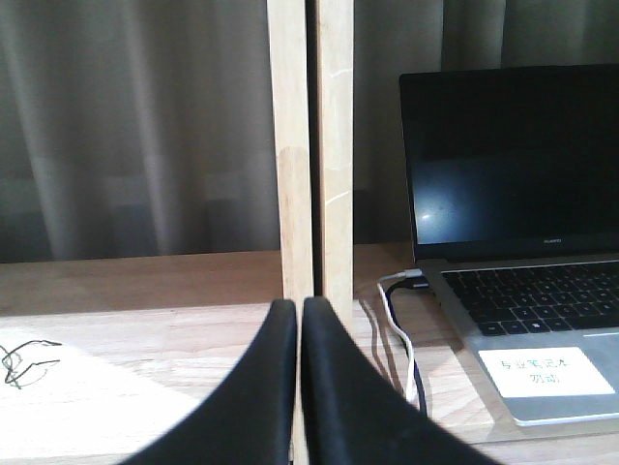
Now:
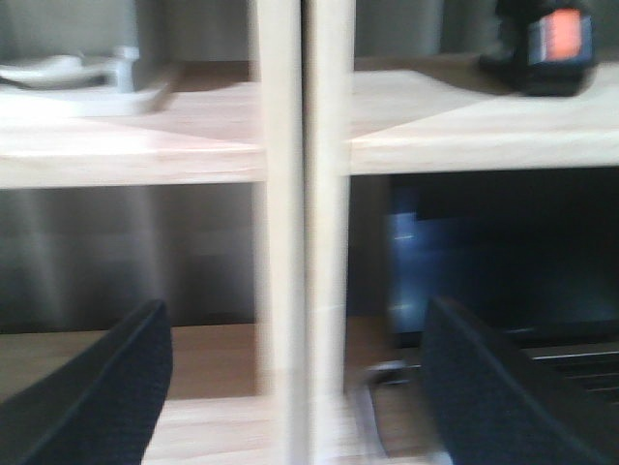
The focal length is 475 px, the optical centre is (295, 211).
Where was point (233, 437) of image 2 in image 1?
[240, 332]
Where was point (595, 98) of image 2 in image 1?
out of view
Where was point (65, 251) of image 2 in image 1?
[68, 179]
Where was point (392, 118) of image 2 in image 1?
out of view
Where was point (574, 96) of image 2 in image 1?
out of view
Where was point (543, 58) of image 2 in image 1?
out of view
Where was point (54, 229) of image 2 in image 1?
[58, 154]
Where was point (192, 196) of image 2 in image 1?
[200, 120]
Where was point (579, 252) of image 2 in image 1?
[606, 161]
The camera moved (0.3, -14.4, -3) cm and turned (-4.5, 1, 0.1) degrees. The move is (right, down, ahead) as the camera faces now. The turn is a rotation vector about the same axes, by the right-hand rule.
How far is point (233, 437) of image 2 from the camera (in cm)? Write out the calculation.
In image 1: (240, 332)
Lens distortion: small
Corrected for the turn = (240, 332) rotated by (4.5, -1, -0.1) degrees = (233, 293)
Shift in y = 293 - 437 = -144 px
Pixels from centre = 293 - 211 = 82 px
Depth = (focal length · move down - pixels from centre · move ahead) / shift = (475 · (-14.4) - 82 · (-3)) / (-144) = (-6840 - (-246)) / (-144) = -6594 / (-144) = 45.8 cm
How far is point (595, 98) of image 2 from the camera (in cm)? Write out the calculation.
In image 1: out of view, so can't triangulate
Estimated depth ≈ 31.6 cm
